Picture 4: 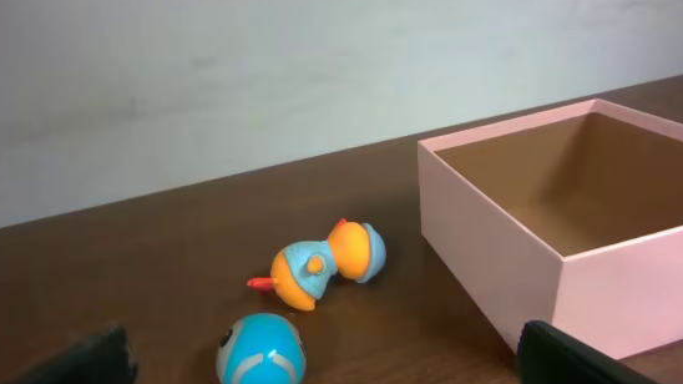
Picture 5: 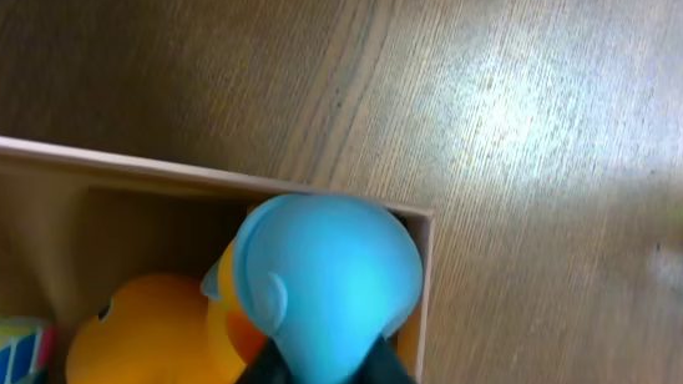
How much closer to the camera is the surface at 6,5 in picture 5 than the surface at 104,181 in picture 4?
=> 40.4 centimeters
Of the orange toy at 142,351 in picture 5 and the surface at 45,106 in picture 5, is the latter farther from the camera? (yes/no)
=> yes
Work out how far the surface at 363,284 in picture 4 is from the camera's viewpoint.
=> approx. 36.7 centimeters
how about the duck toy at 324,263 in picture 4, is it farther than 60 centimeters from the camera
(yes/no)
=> no
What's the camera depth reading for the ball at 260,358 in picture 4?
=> approx. 24.4 centimeters
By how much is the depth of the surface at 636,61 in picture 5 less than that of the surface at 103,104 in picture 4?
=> 25.4 centimeters
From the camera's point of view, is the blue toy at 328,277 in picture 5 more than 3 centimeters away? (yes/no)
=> yes
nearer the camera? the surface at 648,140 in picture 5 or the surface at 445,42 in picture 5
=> the surface at 445,42 in picture 5
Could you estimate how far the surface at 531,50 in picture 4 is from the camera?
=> approx. 63.8 centimeters
